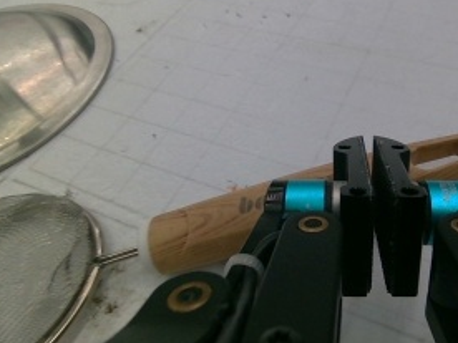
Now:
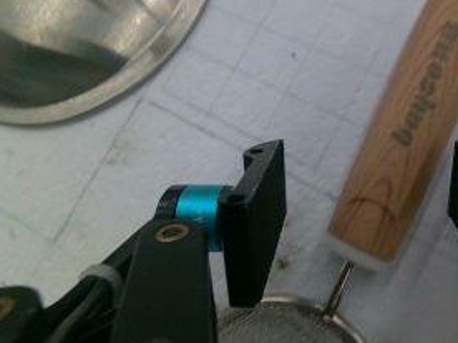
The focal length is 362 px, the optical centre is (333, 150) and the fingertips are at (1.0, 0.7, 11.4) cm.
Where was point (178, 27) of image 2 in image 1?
[54, 122]
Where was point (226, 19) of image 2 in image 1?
[103, 113]
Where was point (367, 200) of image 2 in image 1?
[185, 217]
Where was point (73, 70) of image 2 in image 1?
out of view
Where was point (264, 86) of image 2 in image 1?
[125, 159]
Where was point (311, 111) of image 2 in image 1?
[161, 175]
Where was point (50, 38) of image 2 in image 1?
out of view
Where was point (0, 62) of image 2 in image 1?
out of view
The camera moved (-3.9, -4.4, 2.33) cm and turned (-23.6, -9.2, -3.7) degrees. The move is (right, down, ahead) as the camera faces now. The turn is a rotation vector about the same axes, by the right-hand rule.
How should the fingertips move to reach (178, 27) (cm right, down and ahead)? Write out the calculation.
In image 1: (54, 122)
Lens distortion: small
With the camera's turn undone = (54, 122) rotated by (23.6, 9.2, 3.7) degrees = (116, -48)
Shift in y = -48 − 27 = -75 px
Pixels from centre = -48 − 150 = -198 px
Depth = (focal length × move down − pixels from centre × move ahead) ÷ shift = (362 × (-4.4) − (-198) × 2.33) ÷ (-75) = (-1592.8 − (-461.34)) ÷ (-75) = -1131.46 ÷ (-75) = 15.1 cm
Right of the camera = (x − centre x) × depth ÷ focal length = (178 − 333) × 15.1 ÷ 362 = -6.5 cm
Down from the camera = (y − centre y) × depth ÷ focal length = (27 − 150) × 15.1 ÷ 362 = -5.1 cm
Offset = (right, down, depth) − fingertips = (-6.5, -5.1, 15.1) − (1.0, 0.7, 11.4) = (-7.5, -5.8, 3.7) cm
Between the fingers? no
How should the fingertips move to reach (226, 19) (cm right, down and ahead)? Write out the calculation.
In image 1: (103, 113)
Lens distortion: small
With the camera's turn undone = (103, 113) rotated by (23.6, 9.2, 3.7) degrees = (160, -58)
Shift in y = -58 − 19 = -77 px
Pixels from centre = -58 − 150 = -208 px
Depth = (focal length × move down − pixels from centre × move ahead) ÷ shift = (362 × (-4.4) − (-208) × 2.33) ÷ (-77) = (-1592.8 − (-484.64)) ÷ (-77) = -1108.16 ÷ (-77) = 14.4 cm
Right of the camera = (x − centre x) × depth ÷ focal length = (226 − 333) × 14.4 ÷ 362 = -4.3 cm
Down from the camera = (y − centre y) × depth ÷ focal length = (19 − 150) × 14.4 ÷ 362 = -5.2 cm
Offset = (right, down, depth) − fingertips = (-4.3, -5.2, 14.4) − (1.0, 0.7, 11.4) = (-5.3, -5.9, 3.0) cm
Between the fingers? no
